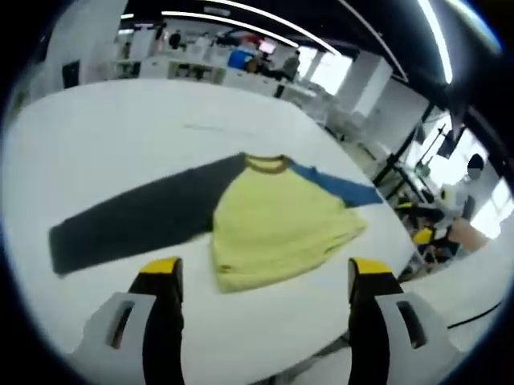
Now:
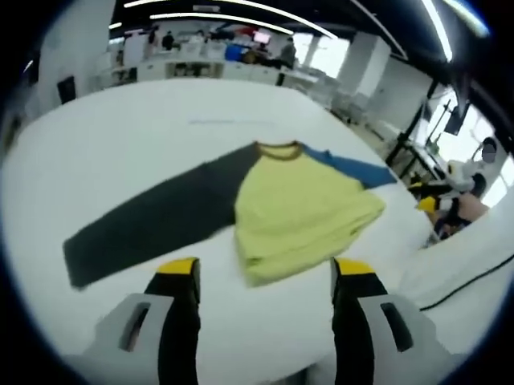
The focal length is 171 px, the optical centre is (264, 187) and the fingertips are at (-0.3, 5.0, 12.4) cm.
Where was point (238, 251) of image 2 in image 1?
[213, 257]
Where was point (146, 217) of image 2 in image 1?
[130, 215]
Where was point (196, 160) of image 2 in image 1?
[183, 165]
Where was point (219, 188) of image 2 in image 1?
[201, 194]
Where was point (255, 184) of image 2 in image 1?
[237, 194]
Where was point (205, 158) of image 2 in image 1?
[192, 164]
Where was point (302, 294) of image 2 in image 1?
[272, 305]
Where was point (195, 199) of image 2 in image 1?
[177, 203]
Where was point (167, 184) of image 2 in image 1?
[153, 185]
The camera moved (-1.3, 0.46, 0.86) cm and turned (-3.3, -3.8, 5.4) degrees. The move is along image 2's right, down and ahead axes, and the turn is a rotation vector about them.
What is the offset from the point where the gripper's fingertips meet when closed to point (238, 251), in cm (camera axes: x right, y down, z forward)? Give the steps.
In image 1: (213, 257)
Lens distortion: small
Without the rotation = (213, 257) rotated by (3.3, 3.8, -5.4) degrees = (232, 249)
Shift in x = 232 - 238 = -6 px, too small to triangulate
Estimated depth: about 21.9 cm
Right of the camera: about -3.5 cm
Down from the camera: about 8.6 cm
Offset = (right, down, depth) - fingertips = (-3.5, 8.6, 21.9) - (-0.3, 5.0, 12.4) = (-3.2, 3.6, 9.5) cm
Would closing now pinch that exact spot? no
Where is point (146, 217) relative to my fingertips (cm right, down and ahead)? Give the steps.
In image 1: (130, 215)
Lens distortion: too large to triangulate
Estimated depth: about 20.9 cm
Right of the camera: about -17.6 cm
Down from the camera: about 4.5 cm
Offset = (right, down, depth) - fingertips = (-17.6, 4.5, 20.9) - (-0.3, 5.0, 12.4) = (-17.3, -0.5, 8.5) cm
Would closing now pinch that exact spot? no
